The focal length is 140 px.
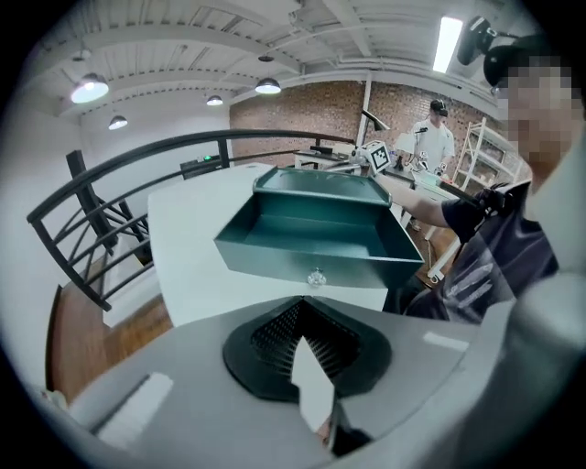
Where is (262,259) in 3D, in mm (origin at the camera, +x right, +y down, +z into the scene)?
(-40, 32, 164)

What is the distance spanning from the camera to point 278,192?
0.228 metres

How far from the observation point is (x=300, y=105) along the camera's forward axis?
2.358 metres

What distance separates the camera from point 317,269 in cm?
16.2

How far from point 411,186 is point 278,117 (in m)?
3.343

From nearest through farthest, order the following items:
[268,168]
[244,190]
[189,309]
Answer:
[189,309], [244,190], [268,168]

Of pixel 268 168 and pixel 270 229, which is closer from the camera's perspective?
pixel 270 229

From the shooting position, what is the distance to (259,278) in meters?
0.186

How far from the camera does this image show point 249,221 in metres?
0.242

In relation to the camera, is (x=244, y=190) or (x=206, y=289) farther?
(x=244, y=190)

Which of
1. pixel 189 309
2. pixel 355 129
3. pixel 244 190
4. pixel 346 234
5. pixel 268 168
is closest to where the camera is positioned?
pixel 189 309

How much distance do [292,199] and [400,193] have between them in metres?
0.356

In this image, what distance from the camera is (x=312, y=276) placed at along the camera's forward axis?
167mm

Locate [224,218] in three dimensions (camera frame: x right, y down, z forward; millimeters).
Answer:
(-161, -34, 296)

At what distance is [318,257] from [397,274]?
11.2cm

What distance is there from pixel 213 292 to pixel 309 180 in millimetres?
253

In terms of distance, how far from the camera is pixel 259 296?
0.166 metres

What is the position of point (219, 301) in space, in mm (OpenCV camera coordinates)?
(-97, 88, 154)

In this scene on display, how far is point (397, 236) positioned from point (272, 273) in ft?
0.659

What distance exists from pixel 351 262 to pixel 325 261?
2.9 centimetres

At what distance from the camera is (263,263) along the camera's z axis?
0.168 m

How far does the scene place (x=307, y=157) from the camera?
1.194 metres

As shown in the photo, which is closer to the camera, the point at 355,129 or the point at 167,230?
the point at 167,230
